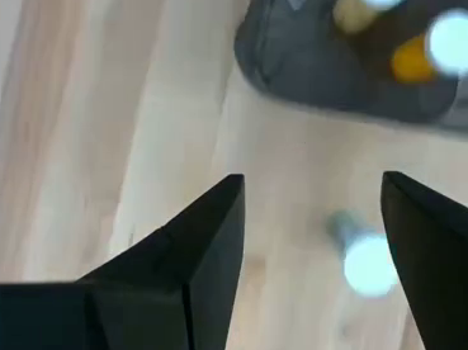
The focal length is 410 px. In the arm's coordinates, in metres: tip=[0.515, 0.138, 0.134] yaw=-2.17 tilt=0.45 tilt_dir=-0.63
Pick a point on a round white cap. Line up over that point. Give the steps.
Round white cap: at (455, 39)
Where the gripper would land: (299, 177)
Error right in the image ≈ 0.066 m
Error up in the image ≈ 0.062 m
Image right, in the arm's axes = (cos(yaw), sin(yaw)) = (cos(-2.17), sin(-2.17)) = (-0.564, -0.826)
Image up, in the arm's axes = (-sin(yaw), cos(yaw)) = (0.826, -0.564)
Move = error right * image right + error up * image up = 0.066 * (-0.564, -0.826) + 0.062 * (0.826, -0.564) = (0.014, -0.089) m
Target = tip + move = (0.515, 0.138) + (0.014, -0.089) = (0.529, 0.049) m
Distance to move = sqrt(0.014^2 + (-0.089)^2) = 0.090 m
Lined up before the move (within 0.02 m)? 0.090 >= 0.02, so no
